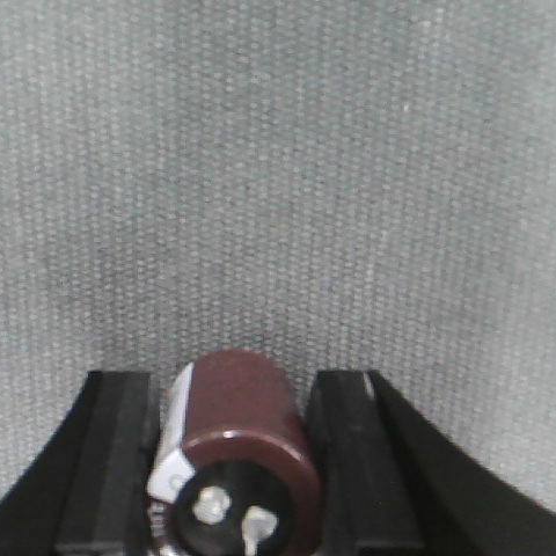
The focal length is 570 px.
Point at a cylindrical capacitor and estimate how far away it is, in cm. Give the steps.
Position in the image: (234, 483)
Edges: (158, 452), (309, 452)
Apparent size = 309 − 158 = 151 px
Actual size ≈ 2.4 cm
Distance from the camera = focal length × actual size ÷ apparent size = 570 × 2.4 ÷ 151 = 9.1 cm
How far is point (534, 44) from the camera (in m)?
0.12
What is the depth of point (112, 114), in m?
0.12
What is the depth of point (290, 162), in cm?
12.0
